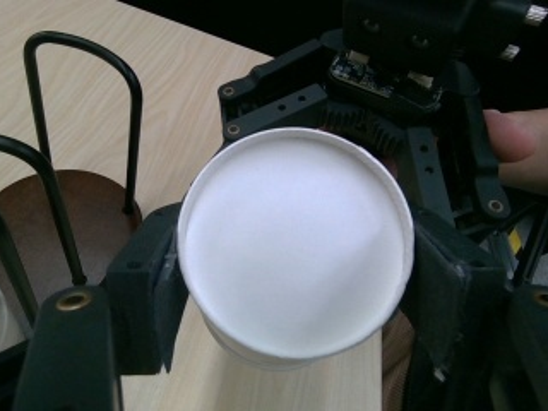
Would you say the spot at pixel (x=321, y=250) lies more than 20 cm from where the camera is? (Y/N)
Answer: N.
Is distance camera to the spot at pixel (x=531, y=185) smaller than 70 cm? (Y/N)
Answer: Y.
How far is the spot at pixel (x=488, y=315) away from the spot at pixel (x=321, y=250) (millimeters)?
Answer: ~34 mm.
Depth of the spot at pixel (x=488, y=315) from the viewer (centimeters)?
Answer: ~7.2 cm.
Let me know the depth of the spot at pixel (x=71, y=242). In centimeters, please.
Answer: ~19.4 cm.
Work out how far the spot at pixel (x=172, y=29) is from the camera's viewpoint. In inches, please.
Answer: ~19.0 in.
